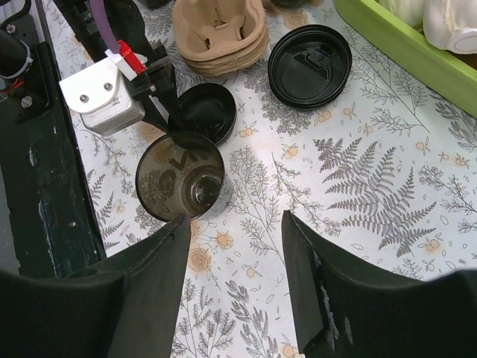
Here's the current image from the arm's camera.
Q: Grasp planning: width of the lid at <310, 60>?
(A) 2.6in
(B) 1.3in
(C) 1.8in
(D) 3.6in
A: D
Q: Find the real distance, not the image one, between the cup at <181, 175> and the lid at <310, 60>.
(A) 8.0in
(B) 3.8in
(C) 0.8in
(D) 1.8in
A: A
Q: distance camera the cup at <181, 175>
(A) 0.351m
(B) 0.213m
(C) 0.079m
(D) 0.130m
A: A
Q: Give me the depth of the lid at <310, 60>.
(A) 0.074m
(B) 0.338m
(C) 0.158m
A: B
